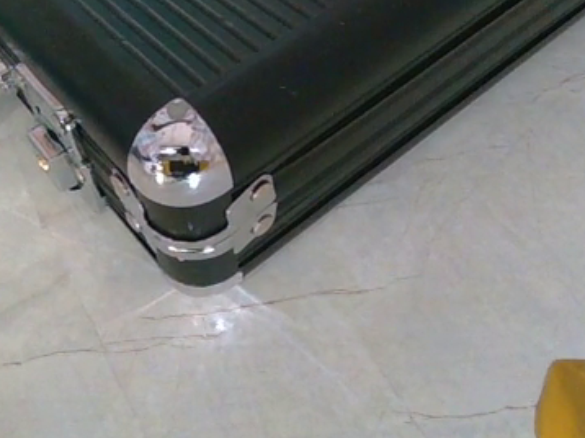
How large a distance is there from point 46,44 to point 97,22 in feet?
0.042

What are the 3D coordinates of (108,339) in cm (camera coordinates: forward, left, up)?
(16.6, 4.8, -3.1)

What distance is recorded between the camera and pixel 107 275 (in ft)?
0.576

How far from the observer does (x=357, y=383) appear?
16.2cm

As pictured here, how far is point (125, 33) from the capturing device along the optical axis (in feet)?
0.433

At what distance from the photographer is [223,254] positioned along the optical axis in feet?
0.477

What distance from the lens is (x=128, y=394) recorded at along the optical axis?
0.158 meters

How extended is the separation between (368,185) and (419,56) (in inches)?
2.03

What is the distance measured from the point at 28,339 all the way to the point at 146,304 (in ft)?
0.105

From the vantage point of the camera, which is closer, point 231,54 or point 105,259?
point 231,54

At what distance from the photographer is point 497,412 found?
0.160m

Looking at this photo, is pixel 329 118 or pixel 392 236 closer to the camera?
pixel 329 118

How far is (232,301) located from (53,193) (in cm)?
6.6

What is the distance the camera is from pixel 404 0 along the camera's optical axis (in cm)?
14.3

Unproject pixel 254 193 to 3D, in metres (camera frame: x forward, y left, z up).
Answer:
(0.136, 0.008, 0.005)

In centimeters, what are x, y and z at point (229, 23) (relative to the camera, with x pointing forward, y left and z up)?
(13.3, 1.3, 4.2)

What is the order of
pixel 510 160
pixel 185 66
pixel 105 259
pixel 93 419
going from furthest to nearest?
pixel 510 160
pixel 105 259
pixel 93 419
pixel 185 66

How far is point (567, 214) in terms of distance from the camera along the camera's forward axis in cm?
19.0

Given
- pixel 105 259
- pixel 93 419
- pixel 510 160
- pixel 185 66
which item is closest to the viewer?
pixel 185 66

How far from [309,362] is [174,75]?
0.080m

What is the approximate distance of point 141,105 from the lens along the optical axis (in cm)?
12.3

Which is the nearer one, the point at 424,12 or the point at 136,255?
the point at 424,12

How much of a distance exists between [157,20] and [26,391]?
0.097 metres
